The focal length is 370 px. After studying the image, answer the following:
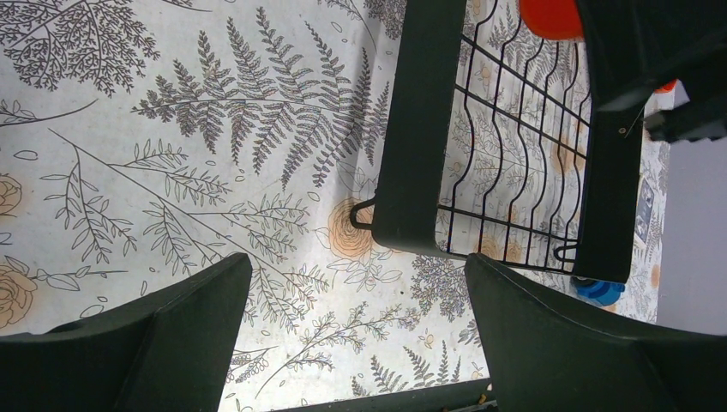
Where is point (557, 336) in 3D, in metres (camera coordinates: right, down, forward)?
(0.042, 0.028, 0.079)

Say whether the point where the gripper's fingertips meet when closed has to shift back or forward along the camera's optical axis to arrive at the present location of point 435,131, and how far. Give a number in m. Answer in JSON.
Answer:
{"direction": "forward", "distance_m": 0.048}

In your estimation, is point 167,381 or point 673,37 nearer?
point 167,381

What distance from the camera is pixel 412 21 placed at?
0.727 feet

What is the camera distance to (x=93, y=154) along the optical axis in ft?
0.528

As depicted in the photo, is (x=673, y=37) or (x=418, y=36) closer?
(x=673, y=37)

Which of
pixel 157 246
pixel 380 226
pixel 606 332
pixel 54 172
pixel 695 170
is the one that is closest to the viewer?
pixel 606 332

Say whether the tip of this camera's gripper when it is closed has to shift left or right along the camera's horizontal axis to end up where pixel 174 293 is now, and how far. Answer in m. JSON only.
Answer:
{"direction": "left", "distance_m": 0.048}

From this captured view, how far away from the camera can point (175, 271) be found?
0.181m

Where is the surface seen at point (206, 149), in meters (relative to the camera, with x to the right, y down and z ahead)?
(-0.082, -0.031, 0.189)

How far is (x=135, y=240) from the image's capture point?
171 mm

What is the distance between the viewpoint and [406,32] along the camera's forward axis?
0.749 ft

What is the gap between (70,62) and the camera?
6.13 inches

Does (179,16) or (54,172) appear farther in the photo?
(179,16)

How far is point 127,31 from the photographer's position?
16.7cm

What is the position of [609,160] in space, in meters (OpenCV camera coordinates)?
(0.254, -0.052, 0.379)

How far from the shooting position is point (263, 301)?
0.209 m

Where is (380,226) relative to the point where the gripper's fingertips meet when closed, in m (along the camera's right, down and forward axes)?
(0.011, -0.009, 0.065)

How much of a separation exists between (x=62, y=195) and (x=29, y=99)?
0.130 ft

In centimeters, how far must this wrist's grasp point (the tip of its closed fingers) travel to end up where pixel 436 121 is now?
9.1

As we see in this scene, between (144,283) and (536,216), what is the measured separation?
1.144 ft

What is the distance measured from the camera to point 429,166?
19.6cm

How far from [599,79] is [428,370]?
23.0 cm

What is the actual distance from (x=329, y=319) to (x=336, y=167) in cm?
9.7

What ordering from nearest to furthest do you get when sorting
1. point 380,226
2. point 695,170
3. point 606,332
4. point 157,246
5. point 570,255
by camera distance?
point 606,332 → point 157,246 → point 380,226 → point 570,255 → point 695,170

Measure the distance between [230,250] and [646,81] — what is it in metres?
0.215

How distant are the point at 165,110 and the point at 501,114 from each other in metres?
0.279
